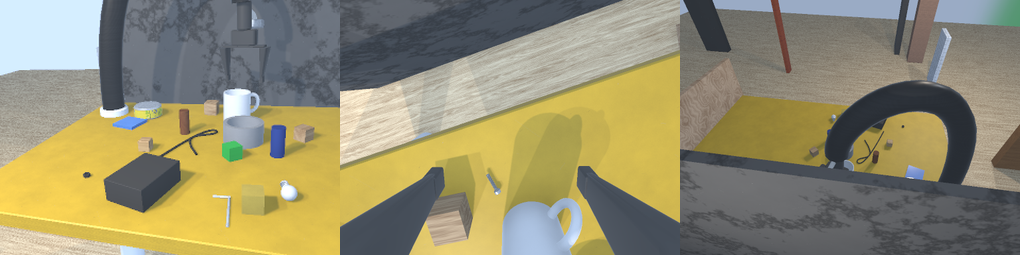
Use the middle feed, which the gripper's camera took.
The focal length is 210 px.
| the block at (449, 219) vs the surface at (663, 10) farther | surface at (663, 10) |
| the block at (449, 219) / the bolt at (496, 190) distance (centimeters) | 6 |
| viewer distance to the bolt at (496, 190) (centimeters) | 25 |
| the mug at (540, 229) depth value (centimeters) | 21 |
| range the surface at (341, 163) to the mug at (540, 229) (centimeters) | 109 |
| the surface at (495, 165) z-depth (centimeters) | 25 |
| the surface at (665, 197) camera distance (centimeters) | 26 |
